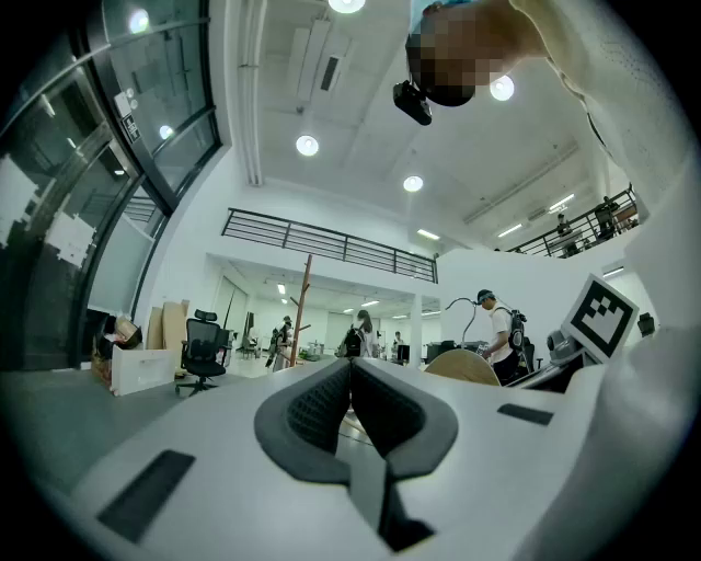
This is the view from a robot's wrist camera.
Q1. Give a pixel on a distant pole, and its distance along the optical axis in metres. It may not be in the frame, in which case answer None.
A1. (301, 302), 1.22 m

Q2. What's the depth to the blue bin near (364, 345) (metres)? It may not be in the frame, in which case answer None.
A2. None

